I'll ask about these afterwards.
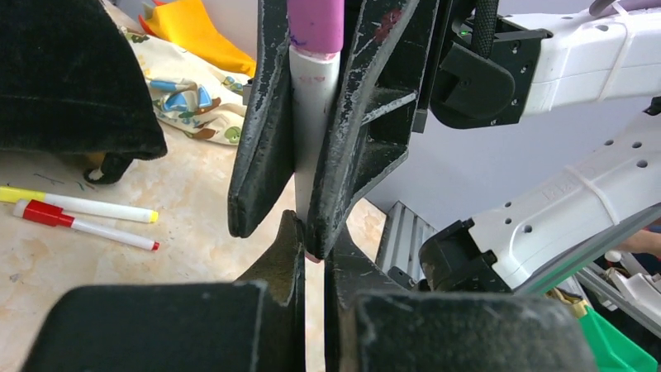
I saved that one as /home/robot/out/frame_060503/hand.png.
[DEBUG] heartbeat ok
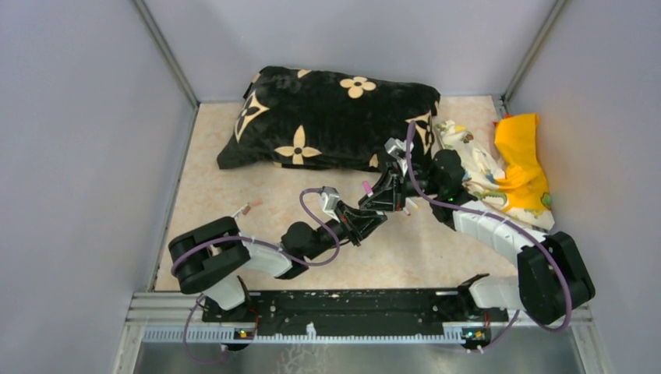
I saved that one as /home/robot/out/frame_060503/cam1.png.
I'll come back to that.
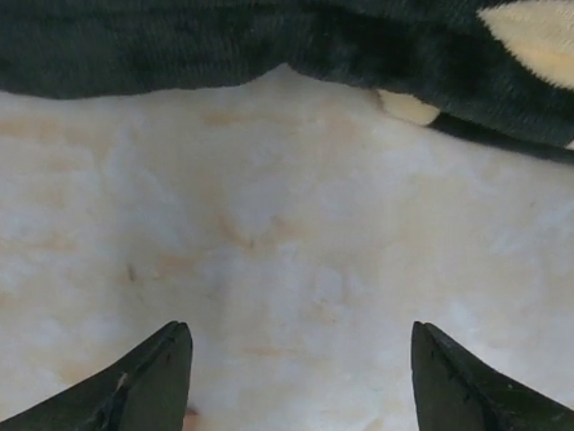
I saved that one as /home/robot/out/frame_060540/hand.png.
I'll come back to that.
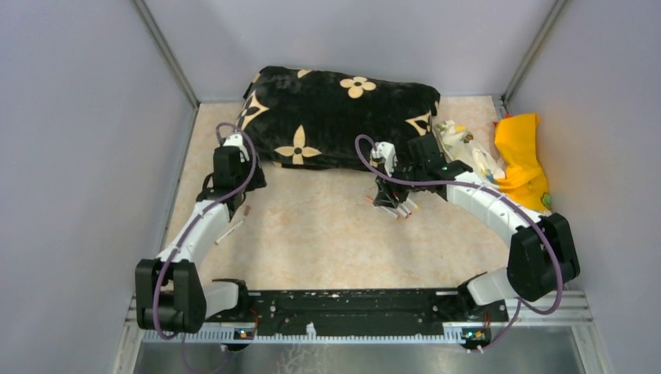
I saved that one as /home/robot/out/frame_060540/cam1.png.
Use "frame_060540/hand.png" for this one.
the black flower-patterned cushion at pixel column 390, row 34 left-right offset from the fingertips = right by 3.1 centimetres
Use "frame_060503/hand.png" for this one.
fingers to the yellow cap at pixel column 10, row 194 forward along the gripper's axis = 8.6 centimetres
